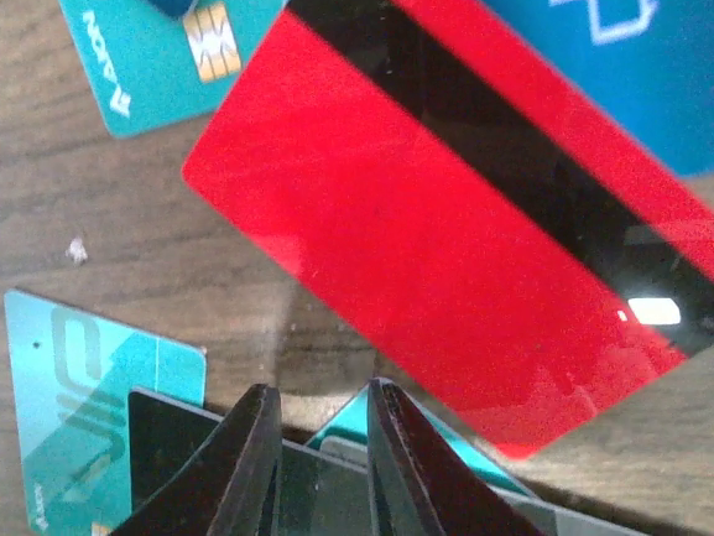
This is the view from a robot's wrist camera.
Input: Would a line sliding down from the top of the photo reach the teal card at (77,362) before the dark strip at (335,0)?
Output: no
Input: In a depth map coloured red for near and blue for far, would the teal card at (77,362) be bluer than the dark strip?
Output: yes
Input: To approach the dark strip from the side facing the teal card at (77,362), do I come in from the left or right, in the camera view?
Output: left
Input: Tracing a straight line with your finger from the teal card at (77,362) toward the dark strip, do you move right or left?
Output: right
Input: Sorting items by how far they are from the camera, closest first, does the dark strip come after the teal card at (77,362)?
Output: no
